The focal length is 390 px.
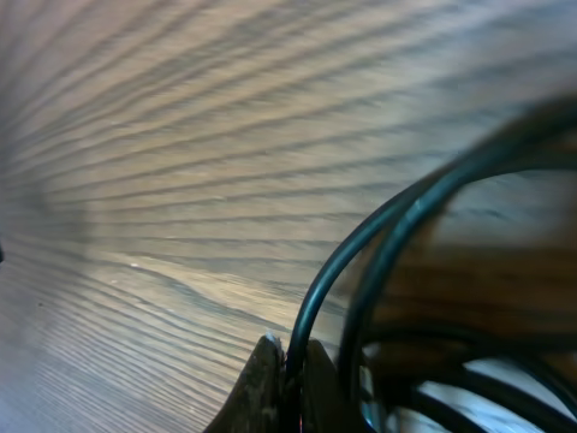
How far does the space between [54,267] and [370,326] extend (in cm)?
17.7

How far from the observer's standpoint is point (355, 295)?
0.109 metres

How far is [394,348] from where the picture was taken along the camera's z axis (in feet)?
0.344

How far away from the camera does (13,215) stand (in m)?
0.224

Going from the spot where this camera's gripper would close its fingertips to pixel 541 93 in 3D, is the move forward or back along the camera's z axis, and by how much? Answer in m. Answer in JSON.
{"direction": "back", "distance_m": 0.019}

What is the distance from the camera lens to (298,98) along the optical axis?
0.351 ft

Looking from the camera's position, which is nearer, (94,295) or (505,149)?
(505,149)

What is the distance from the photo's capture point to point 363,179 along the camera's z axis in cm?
10.1

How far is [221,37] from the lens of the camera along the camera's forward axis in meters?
0.118

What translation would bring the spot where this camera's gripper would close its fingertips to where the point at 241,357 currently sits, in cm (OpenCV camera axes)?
(-2.0, 1.6, 4.6)

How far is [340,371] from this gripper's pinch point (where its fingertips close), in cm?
2.6

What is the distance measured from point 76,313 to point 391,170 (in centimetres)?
18.5

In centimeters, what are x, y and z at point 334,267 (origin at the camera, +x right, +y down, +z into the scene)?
(1.3, 1.4, 10.9)

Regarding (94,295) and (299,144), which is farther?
(94,295)

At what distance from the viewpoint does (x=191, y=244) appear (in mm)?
144

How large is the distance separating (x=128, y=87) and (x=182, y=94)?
0.096ft

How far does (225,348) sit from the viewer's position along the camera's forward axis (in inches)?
5.69

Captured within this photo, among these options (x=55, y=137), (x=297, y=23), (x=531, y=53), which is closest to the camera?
(x=531, y=53)

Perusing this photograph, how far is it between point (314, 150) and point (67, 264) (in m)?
0.156

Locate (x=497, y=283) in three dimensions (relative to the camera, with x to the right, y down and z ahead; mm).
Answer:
(48, 15, 87)

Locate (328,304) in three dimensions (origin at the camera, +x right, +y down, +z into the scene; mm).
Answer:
(12, 26, 115)

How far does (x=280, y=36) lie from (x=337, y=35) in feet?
0.057

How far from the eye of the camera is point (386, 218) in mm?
98

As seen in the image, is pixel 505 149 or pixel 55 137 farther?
pixel 55 137

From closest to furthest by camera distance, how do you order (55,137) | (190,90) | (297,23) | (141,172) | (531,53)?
1. (531,53)
2. (297,23)
3. (190,90)
4. (141,172)
5. (55,137)

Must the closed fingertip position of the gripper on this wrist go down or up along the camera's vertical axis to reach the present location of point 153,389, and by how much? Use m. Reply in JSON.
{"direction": "down", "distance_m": 0.044}

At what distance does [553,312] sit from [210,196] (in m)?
0.102
